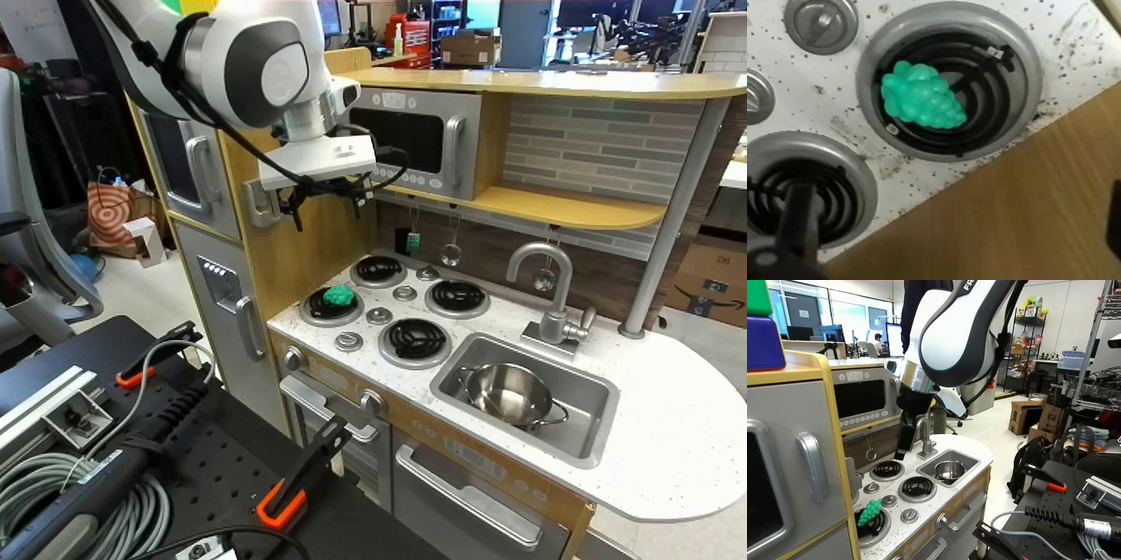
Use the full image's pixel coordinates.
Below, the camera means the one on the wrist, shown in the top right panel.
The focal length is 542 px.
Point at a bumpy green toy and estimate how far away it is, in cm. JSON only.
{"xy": [922, 95], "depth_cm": 34.3}
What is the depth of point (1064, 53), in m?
0.378
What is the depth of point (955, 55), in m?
0.371
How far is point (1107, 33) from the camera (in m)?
0.367
